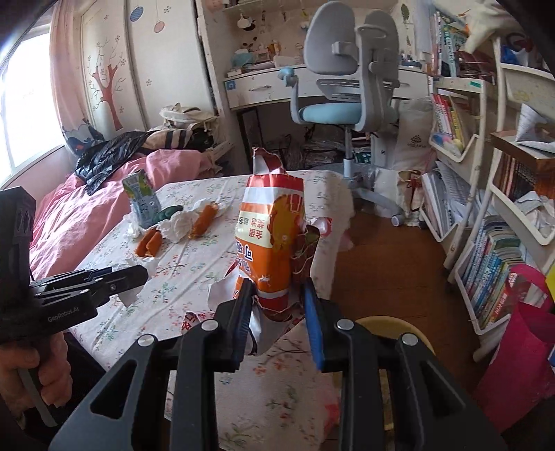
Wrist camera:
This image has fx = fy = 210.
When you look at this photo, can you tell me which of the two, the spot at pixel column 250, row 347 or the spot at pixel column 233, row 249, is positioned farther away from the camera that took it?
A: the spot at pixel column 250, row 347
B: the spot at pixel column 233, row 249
B
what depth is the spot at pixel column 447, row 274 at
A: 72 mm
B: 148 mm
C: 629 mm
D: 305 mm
C
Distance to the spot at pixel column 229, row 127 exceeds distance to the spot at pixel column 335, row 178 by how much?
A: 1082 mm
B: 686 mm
B
